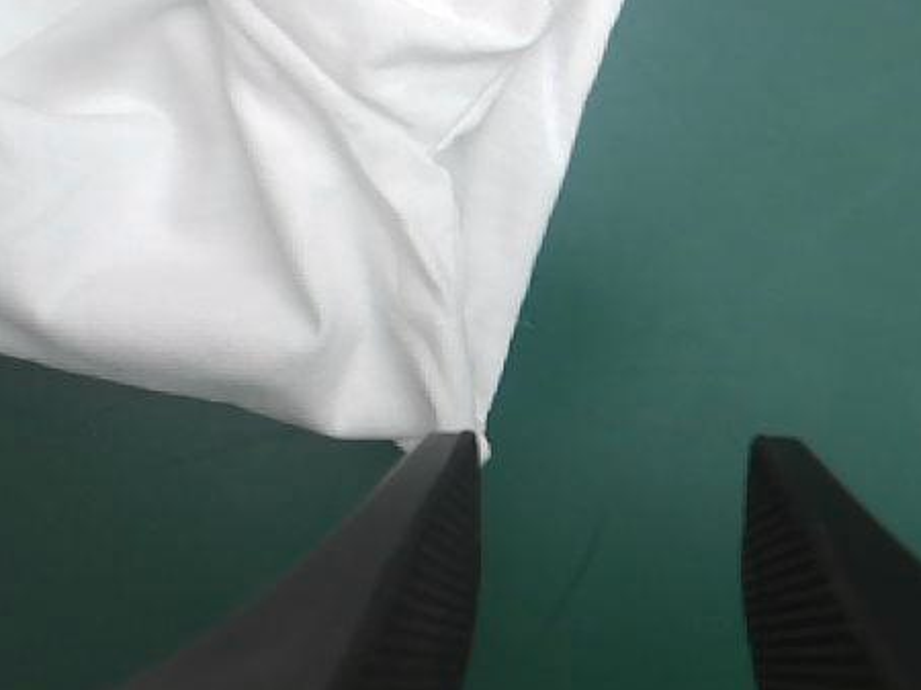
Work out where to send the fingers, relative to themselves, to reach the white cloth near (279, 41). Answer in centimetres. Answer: left by 7.2, up by 3.6 and forward by 12.0
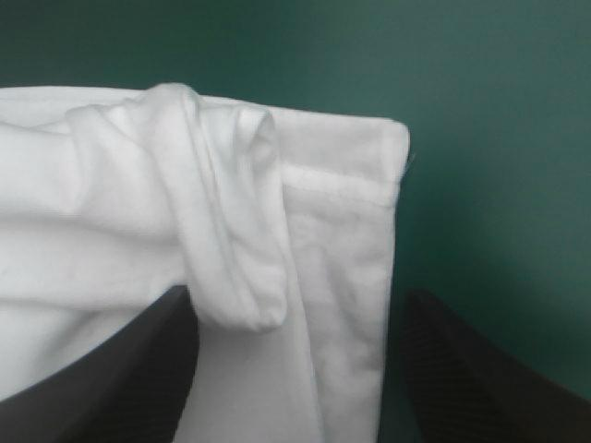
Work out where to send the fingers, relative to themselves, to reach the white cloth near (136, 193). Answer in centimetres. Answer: left by 4.3, up by 3.2 and forward by 1.2
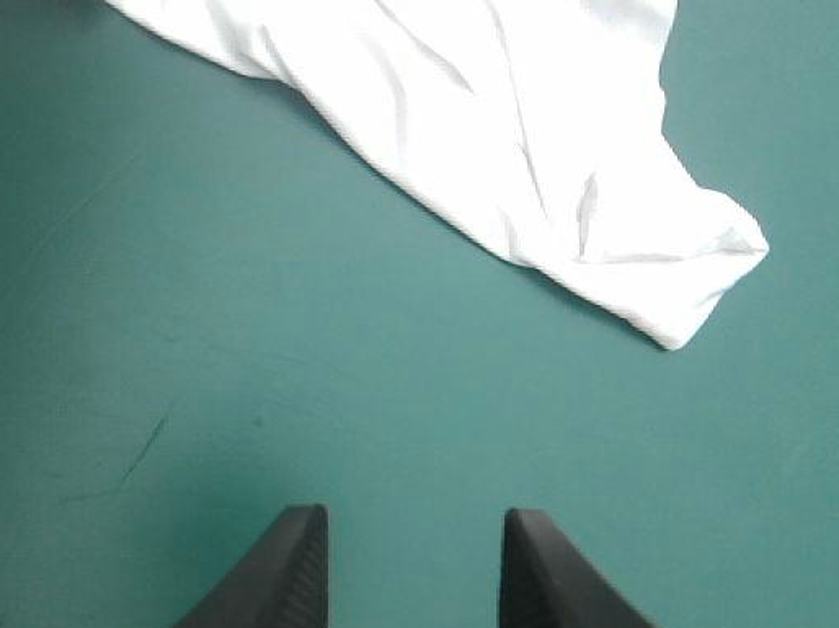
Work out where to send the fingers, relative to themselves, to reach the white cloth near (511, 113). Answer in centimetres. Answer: right by 4.4, up by 4.7 and forward by 26.1
